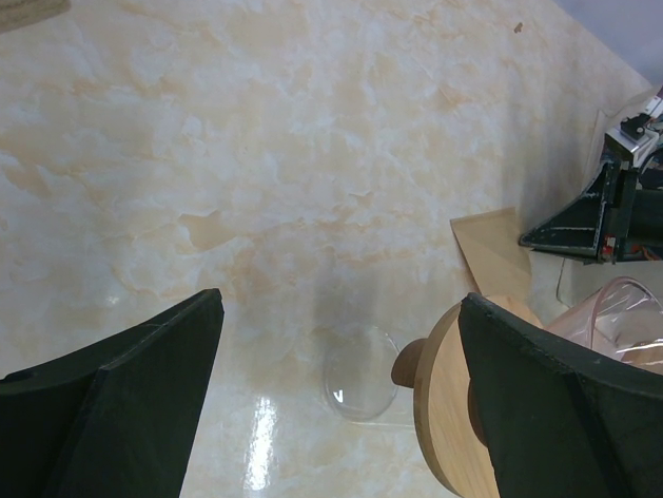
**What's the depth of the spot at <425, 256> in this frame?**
16.4 inches

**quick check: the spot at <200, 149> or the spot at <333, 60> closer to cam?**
the spot at <200, 149>

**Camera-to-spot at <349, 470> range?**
13.6 inches

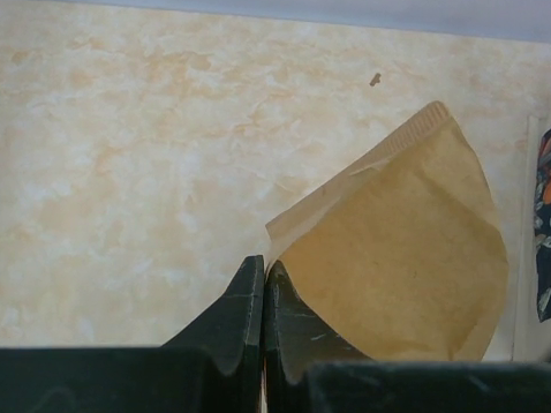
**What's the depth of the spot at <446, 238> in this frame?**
6.3 inches

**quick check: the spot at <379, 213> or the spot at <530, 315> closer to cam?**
the spot at <379, 213>

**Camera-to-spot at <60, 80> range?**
19.5 inches

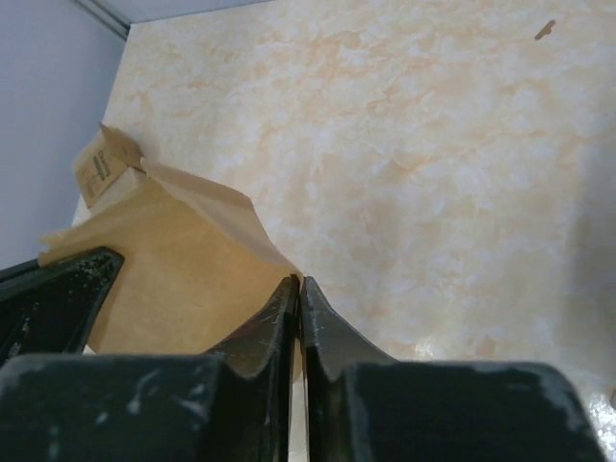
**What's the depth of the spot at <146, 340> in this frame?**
6.9 inches

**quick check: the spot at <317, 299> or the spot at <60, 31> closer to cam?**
the spot at <317, 299>

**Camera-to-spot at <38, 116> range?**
25.5 inches

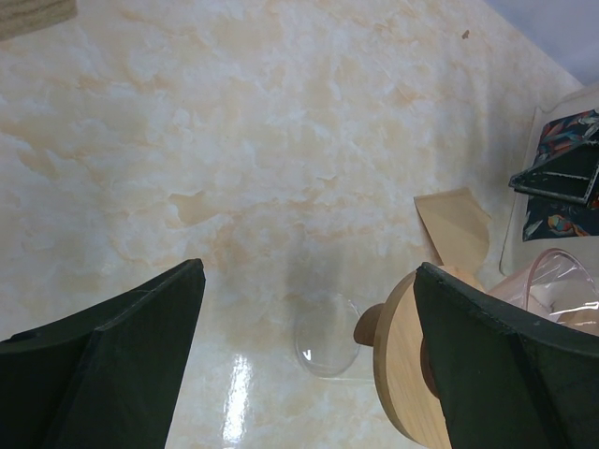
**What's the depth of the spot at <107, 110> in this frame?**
11.3 inches

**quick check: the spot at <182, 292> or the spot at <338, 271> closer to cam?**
the spot at <182, 292>

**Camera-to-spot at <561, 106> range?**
24.3 inches

